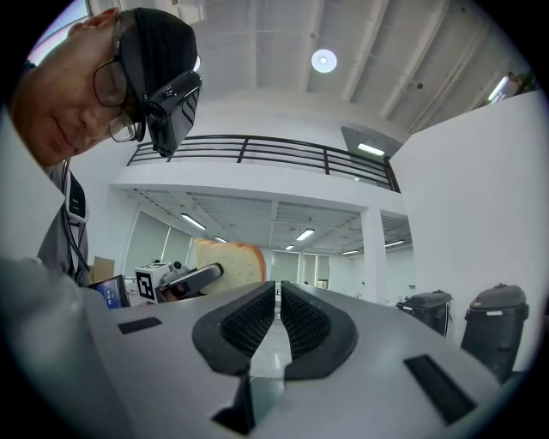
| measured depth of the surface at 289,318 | 7.9 cm |
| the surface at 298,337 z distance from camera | 6.8 cm |
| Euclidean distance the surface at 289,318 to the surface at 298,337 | 1.5 cm |
